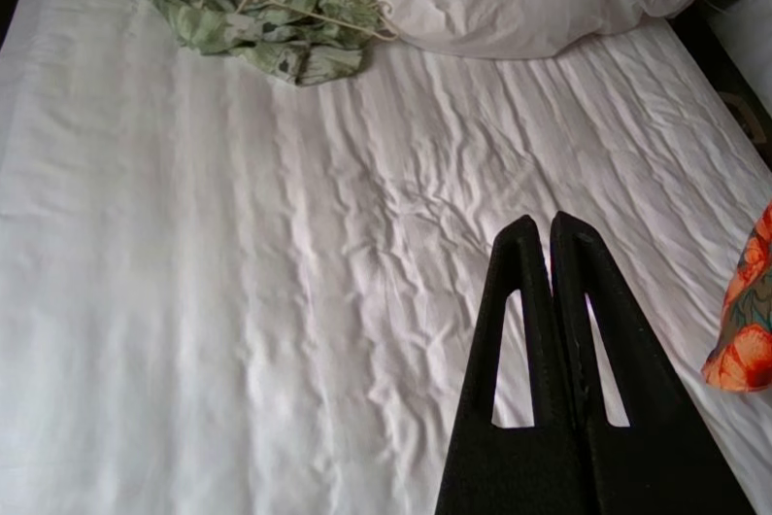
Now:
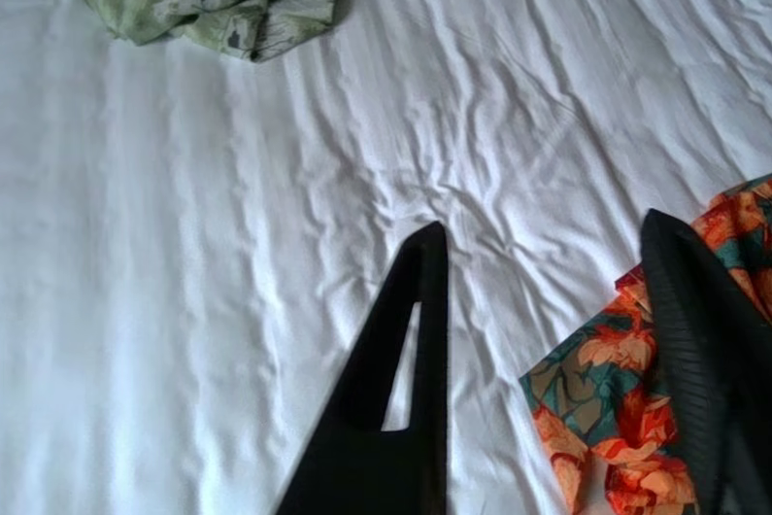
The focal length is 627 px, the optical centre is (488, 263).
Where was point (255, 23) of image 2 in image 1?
[301, 58]
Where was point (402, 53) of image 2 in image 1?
[410, 102]
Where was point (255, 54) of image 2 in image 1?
[298, 80]
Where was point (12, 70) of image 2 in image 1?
[95, 51]
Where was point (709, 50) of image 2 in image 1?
[628, 142]
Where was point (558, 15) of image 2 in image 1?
[525, 99]
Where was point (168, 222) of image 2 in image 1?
[226, 184]
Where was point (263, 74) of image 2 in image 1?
[302, 95]
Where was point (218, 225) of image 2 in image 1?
[266, 193]
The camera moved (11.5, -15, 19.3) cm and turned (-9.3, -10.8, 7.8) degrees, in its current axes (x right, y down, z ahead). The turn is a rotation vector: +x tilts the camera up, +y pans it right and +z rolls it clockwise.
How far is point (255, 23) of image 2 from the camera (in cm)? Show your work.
Match in image 1: (301, 58)
Lens distortion: small
With the camera's turn undone = (301, 58) rotated by (9.3, 10.8, -7.8) degrees = (383, -29)
Parallax in x = 383 - 255 = 128 px
Pixels from centre = 383 - 488 = -105 px
Depth = (focal length · move right - pixels from centre · move ahead) / parallax = (627 · 11.5 - (-105) · 19.3) / 128 = (7210.5 - (-2026.5)) / 128 = 9237 / 128 = 72.2 cm
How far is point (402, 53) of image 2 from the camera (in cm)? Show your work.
Match in image 1: (410, 102)
Lens distortion: small
With the camera's turn undone = (410, 102) rotated by (9.3, 10.8, -7.8) degrees = (498, -5)
Parallax in x = 498 - 402 = 96 px
Pixels from centre = 498 - 488 = 10 px
Depth = (focal length · move right - pixels from centre · move ahead) / parallax = (627 · 11.5 - 10 · 19.3) / 96 = (7210.5 - 193) / 96 = 7017.5 / 96 = 73.1 cm
